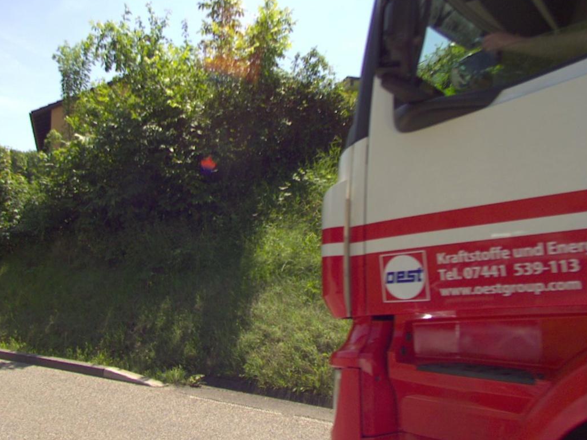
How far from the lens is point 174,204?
1100 cm

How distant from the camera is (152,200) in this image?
11.8m

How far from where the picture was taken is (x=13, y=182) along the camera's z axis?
13544 millimetres

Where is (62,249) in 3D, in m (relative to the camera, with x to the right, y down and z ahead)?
(-5.04, 0.61, 11.83)

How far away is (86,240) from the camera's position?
11.6 metres

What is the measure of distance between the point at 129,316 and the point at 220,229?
2356 mm

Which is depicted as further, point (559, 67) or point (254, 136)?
point (254, 136)

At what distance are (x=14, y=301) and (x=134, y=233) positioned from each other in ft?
9.51

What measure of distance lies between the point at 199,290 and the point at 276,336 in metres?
2.05

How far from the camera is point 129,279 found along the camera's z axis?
10012mm

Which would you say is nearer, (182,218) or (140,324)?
(140,324)

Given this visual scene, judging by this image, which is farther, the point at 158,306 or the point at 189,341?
the point at 158,306

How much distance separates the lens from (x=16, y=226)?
1224 cm

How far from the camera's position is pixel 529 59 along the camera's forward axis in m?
2.31

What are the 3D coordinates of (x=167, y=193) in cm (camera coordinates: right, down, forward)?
(-248, -53, 1105)

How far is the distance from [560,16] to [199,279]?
7857 mm

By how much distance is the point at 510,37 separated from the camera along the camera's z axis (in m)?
2.18

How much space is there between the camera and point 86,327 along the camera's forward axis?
9.16 m

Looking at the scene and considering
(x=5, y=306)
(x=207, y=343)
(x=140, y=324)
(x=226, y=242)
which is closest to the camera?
(x=207, y=343)

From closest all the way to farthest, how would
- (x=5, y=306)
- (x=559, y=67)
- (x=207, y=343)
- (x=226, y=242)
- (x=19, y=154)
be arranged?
(x=559, y=67) → (x=207, y=343) → (x=226, y=242) → (x=5, y=306) → (x=19, y=154)

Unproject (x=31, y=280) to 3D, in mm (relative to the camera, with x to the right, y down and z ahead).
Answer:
(-5564, 1220, 11367)

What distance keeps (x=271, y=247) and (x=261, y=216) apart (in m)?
1.09

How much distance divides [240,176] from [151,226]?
6.93ft
